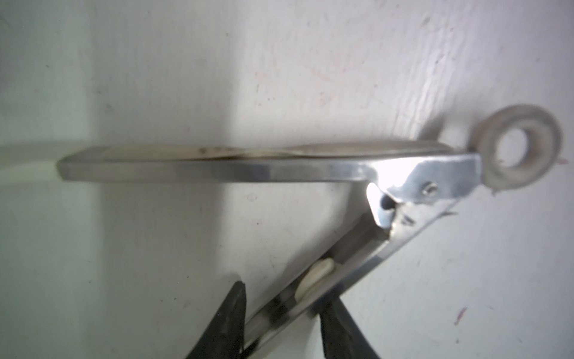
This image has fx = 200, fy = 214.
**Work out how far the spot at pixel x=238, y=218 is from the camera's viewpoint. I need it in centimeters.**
9.0 cm.

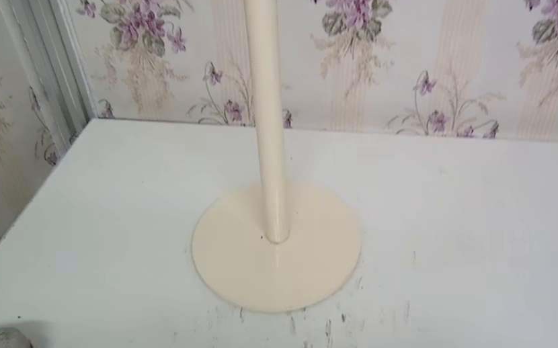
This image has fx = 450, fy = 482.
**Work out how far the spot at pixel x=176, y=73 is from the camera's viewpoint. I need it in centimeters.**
50.1 cm.

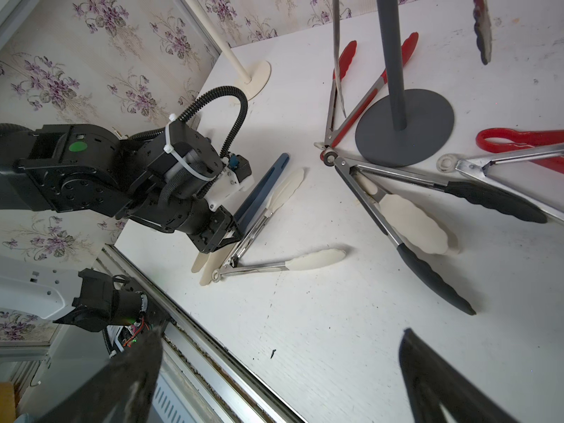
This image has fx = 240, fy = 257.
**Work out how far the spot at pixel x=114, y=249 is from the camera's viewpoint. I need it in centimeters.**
68.4 cm.

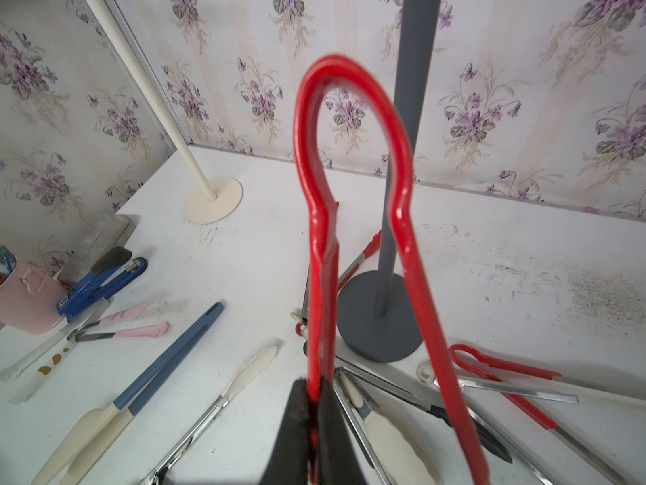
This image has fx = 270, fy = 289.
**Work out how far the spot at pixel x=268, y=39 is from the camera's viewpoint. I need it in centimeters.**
53.0 cm.

